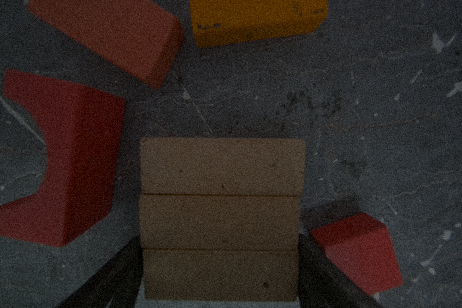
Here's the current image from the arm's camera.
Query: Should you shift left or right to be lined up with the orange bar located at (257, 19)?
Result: Should be right.
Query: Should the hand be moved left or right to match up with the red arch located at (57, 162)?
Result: Left, judging by the image.
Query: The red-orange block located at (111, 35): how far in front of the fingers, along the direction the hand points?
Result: Around 26mm to go.
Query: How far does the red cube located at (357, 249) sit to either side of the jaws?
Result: Roughly 66mm right.
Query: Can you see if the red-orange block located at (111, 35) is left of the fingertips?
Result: Yes.
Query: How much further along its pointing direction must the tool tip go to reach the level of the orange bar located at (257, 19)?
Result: Roughly 27mm.
